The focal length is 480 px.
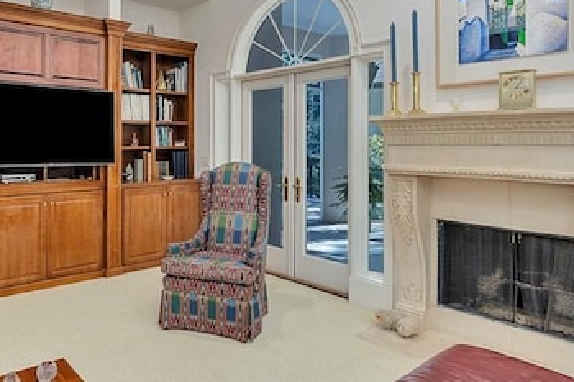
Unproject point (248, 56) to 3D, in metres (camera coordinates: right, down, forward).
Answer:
(-0.42, -1.44, 5.02)

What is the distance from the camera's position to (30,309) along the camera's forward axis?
3.51 metres

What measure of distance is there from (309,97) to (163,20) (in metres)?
2.20

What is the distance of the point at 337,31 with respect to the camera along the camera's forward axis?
420cm

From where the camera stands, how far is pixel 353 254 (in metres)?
4.11

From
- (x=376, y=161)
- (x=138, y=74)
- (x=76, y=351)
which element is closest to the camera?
(x=76, y=351)

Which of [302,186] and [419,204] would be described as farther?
[302,186]

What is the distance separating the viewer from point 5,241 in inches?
147

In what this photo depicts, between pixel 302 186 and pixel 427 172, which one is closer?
pixel 427 172

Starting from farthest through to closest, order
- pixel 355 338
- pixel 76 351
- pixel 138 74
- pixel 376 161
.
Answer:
pixel 138 74 → pixel 376 161 → pixel 355 338 → pixel 76 351

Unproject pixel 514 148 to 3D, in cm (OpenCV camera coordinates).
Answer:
(130, -27, 307)

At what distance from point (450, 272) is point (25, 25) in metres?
3.91

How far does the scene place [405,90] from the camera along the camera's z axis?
12.0ft

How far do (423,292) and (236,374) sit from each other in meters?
1.51

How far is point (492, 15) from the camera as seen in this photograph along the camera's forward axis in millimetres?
3185

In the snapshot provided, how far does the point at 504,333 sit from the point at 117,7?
410 cm

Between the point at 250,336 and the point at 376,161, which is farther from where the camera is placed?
the point at 376,161

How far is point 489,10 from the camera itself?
320 centimetres

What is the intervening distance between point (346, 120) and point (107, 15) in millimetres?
2469

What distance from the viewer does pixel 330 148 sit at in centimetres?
443

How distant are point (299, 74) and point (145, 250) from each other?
2.33 meters

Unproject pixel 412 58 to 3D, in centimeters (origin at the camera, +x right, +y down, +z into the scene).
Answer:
(88, -97, 359)

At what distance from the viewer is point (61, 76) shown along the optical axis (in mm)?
4021
